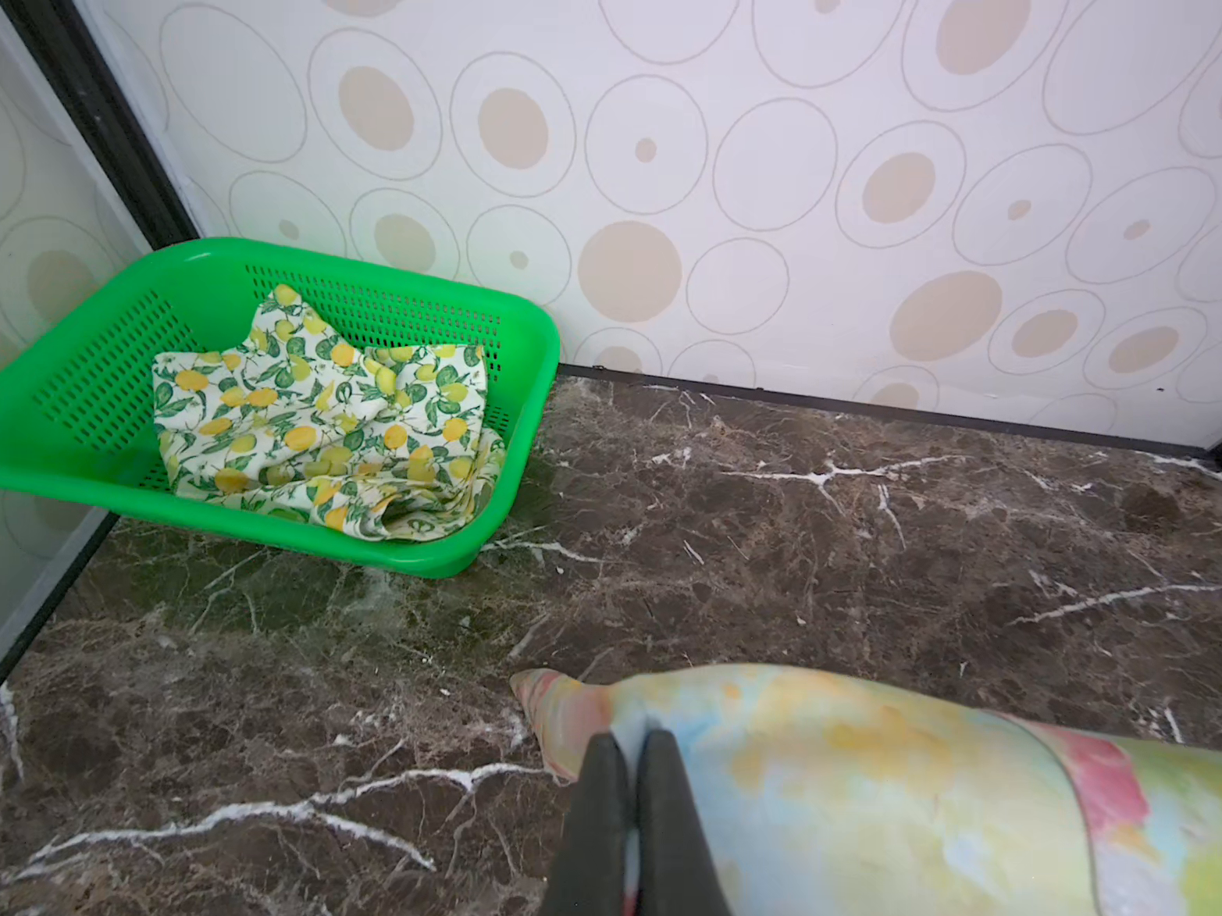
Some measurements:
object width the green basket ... 37.3 centimeters
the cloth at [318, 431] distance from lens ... 44.3 centimeters
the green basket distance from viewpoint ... 39.2 centimeters
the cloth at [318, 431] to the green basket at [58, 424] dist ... 17.3 centimeters
